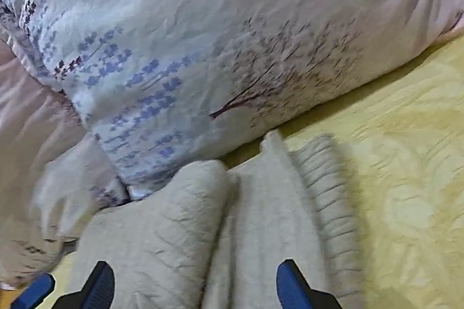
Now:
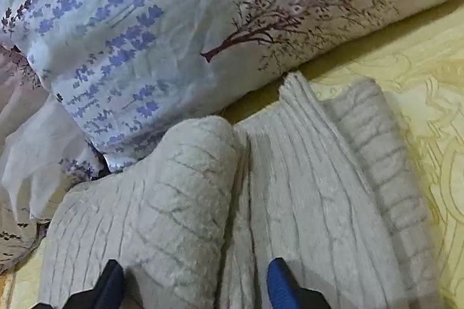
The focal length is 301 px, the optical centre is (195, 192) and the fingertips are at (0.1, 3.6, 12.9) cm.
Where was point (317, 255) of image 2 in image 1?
[272, 254]
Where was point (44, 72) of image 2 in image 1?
[87, 115]
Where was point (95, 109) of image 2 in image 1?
[125, 149]
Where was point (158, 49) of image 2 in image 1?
[176, 108]
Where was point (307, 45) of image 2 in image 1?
[287, 108]
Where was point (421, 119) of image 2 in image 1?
[366, 163]
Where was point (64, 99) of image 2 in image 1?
[101, 139]
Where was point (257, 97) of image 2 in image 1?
[250, 147]
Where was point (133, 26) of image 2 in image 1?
[159, 90]
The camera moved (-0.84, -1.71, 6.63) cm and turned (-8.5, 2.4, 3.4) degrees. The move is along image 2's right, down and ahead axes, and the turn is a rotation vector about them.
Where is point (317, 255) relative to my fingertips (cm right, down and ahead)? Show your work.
Same point in image 1: (272, 254)
Lens distortion: too large to triangulate
Depth ≈ 11.6 cm
Right of the camera ≈ 5.1 cm
Down from the camera ≈ 2.6 cm
Offset = (right, down, depth) - fingertips = (5.1, 2.6, 11.6) - (0.1, 3.6, 12.9) = (5.0, -1.0, -1.3) cm
Between the fingers? maybe
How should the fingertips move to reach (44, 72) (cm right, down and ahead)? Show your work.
Same point in image 1: (87, 115)
Lens distortion: too large to triangulate
Depth ≈ 20.5 cm
Right of the camera ≈ -12.1 cm
Down from the camera ≈ -9.6 cm
Offset = (right, down, depth) - fingertips = (-12.1, -9.6, 20.5) - (0.1, 3.6, 12.9) = (-12.2, -13.2, 7.6) cm
Between the fingers? no
